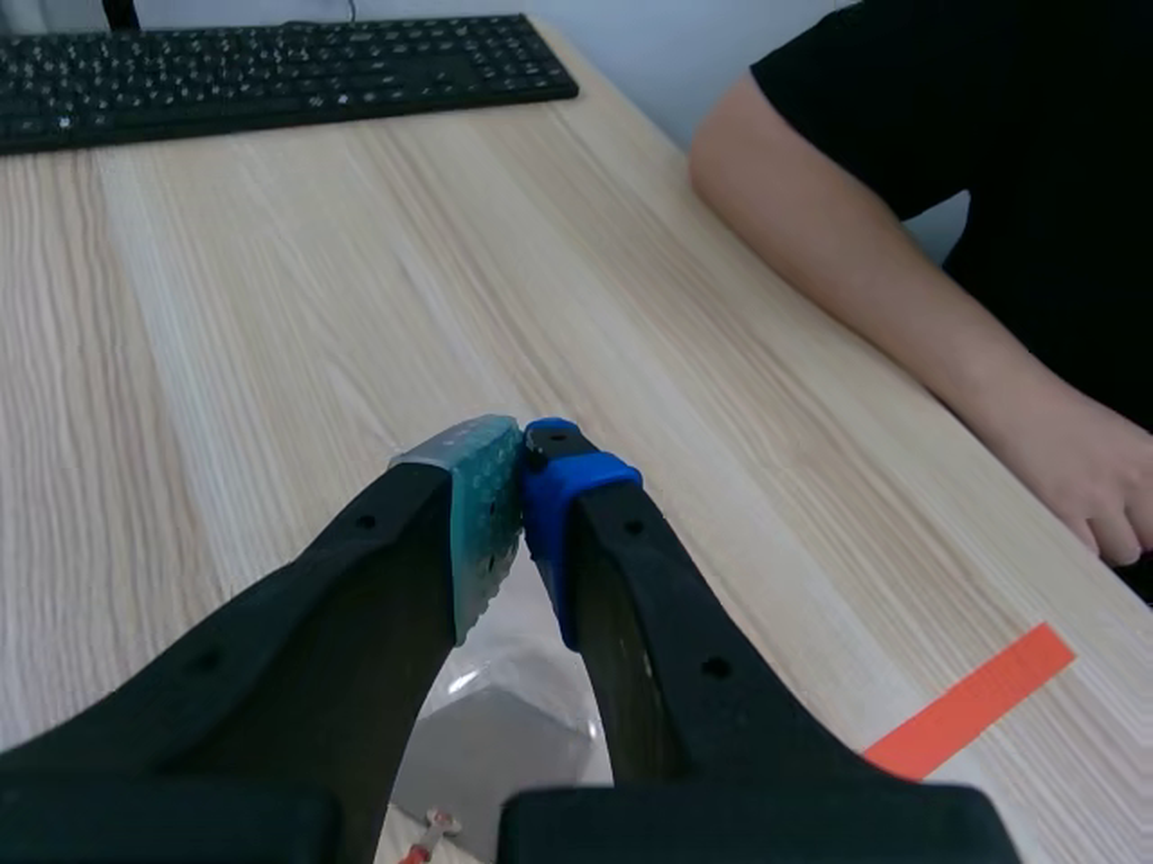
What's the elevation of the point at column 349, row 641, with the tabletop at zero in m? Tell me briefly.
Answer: Its height is 0.205 m.
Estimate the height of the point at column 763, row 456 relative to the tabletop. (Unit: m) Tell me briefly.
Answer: It's 0.000 m up.
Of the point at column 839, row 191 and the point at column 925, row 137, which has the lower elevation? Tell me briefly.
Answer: The point at column 839, row 191 is lower.
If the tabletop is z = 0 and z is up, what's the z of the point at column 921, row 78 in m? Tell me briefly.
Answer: Its height is 0.124 m.
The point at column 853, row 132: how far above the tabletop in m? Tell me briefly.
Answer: Its height is 0.087 m.
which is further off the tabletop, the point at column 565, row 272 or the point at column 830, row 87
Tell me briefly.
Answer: The point at column 830, row 87 is higher.
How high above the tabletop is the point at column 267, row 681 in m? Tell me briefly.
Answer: It's 0.216 m up.
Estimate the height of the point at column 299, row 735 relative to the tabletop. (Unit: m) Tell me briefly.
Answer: It's 0.207 m up.
